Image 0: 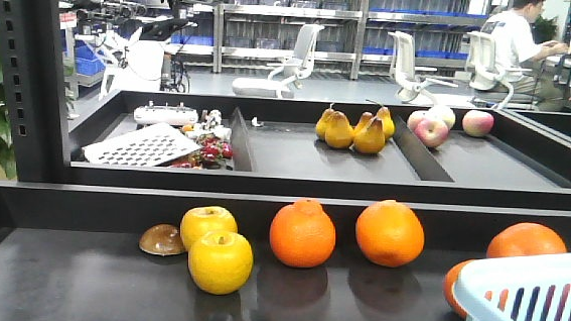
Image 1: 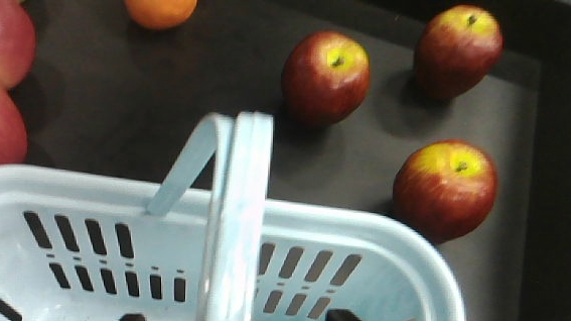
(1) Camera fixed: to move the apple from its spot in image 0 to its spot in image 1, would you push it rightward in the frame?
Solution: No
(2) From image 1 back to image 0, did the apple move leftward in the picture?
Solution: No
